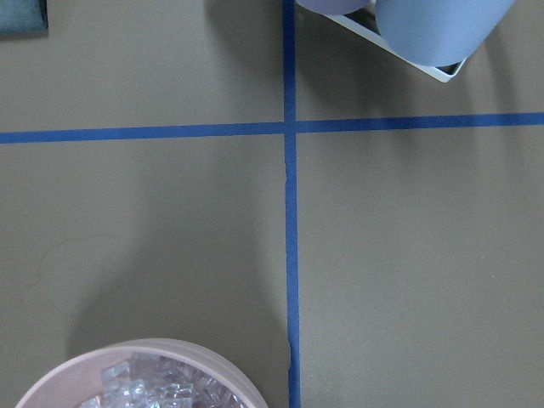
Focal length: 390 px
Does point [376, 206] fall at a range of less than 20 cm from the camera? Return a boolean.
False
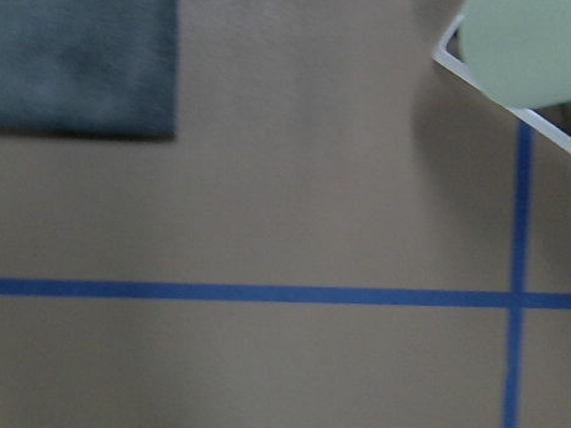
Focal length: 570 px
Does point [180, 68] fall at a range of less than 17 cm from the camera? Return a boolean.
False
